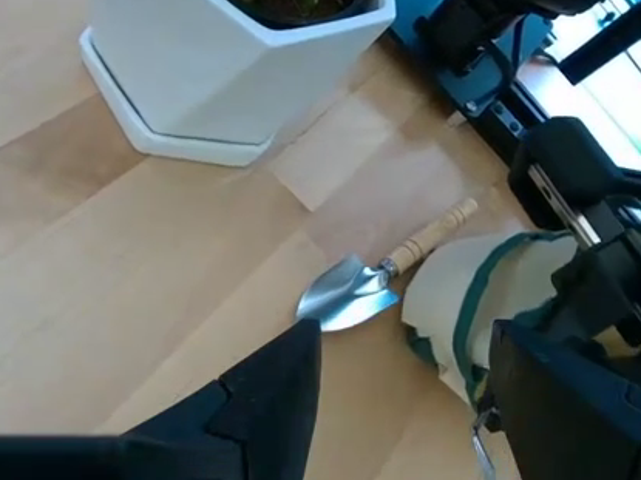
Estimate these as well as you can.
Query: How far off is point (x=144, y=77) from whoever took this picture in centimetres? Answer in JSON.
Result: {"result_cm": 26.4}
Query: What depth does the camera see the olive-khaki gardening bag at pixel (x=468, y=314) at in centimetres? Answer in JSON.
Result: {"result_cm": 26.1}
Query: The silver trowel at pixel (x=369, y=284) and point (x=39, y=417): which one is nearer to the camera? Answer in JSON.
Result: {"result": "point (x=39, y=417)"}
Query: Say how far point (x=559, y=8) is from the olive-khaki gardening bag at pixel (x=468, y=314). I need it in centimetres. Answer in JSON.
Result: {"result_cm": 24.6}
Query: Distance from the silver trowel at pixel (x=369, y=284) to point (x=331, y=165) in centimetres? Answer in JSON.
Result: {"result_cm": 9.2}
